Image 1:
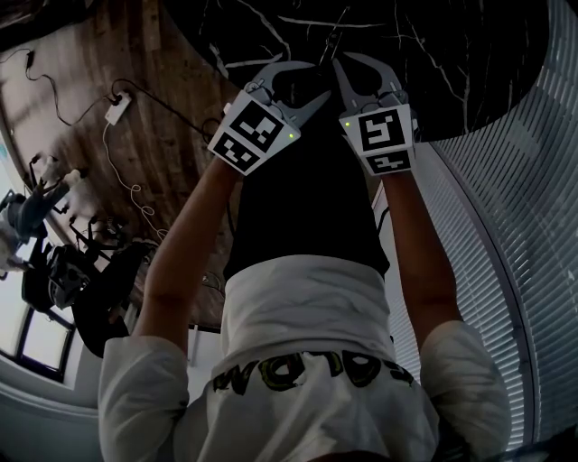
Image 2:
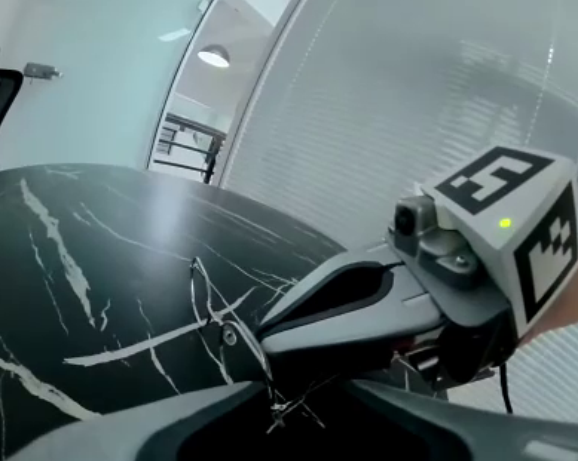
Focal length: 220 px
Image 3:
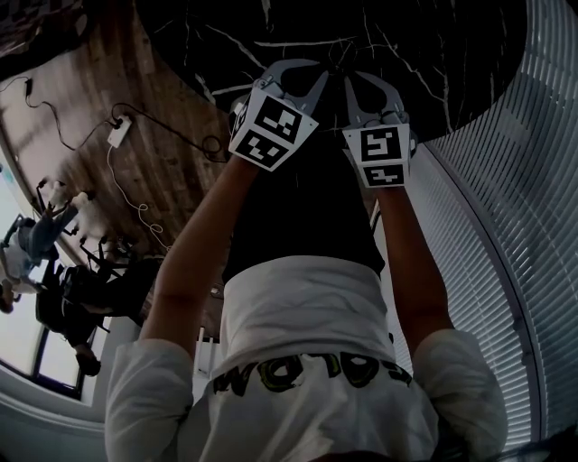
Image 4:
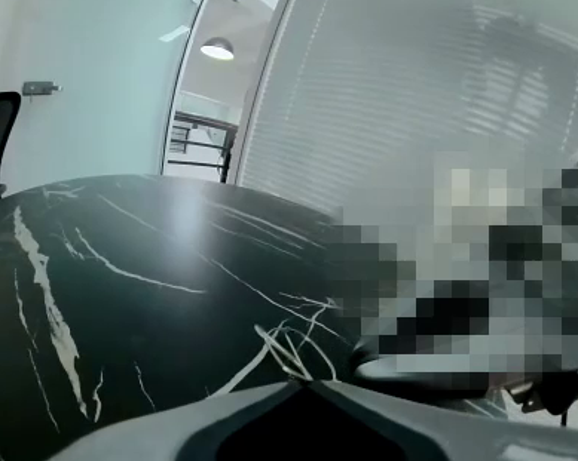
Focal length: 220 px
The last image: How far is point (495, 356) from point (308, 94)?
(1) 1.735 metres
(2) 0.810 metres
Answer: 2
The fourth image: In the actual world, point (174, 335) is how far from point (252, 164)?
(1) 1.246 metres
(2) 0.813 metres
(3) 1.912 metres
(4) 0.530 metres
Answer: 2
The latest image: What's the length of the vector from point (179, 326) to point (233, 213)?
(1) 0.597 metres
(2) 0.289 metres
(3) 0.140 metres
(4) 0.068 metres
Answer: 2
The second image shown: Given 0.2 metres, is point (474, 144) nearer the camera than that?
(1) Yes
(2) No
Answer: 2
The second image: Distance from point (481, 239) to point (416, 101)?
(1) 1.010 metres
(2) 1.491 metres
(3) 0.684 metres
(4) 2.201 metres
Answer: 3
